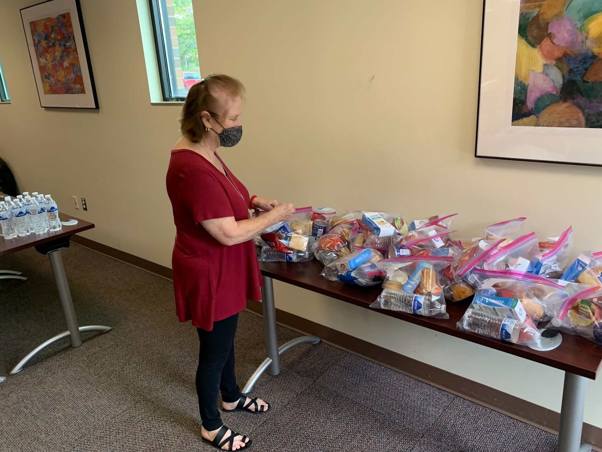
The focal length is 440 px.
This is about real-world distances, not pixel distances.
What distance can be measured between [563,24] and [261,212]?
1249 millimetres

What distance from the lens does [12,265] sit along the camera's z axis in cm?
373

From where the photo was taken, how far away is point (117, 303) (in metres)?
3.03

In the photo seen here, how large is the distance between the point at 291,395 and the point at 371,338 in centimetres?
50

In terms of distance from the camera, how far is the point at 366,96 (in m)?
1.91

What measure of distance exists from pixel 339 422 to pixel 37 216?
6.02 feet

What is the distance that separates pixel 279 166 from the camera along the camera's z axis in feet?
7.68

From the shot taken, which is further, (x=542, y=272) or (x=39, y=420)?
(x=39, y=420)

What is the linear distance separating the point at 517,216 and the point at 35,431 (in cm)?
218

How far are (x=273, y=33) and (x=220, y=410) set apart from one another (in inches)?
70.1

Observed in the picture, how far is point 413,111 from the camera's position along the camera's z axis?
1800 mm

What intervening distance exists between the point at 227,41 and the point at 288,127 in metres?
0.60

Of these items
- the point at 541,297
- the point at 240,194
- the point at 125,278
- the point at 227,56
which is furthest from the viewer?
the point at 125,278

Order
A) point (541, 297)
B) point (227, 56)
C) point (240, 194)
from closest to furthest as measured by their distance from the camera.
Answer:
point (541, 297) < point (240, 194) < point (227, 56)

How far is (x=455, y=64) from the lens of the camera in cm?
165

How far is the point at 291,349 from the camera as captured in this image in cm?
242

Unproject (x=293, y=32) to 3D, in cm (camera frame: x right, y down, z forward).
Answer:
(-4, -90, 207)

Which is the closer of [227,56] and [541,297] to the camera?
[541,297]

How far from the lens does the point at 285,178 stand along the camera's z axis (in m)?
2.34

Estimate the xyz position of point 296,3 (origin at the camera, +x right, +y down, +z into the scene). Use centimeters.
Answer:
(-2, -102, 201)

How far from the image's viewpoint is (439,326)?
133 centimetres

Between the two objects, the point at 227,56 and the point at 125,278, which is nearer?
the point at 227,56

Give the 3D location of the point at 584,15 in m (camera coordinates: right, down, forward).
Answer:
(0.86, -0.64, 1.34)
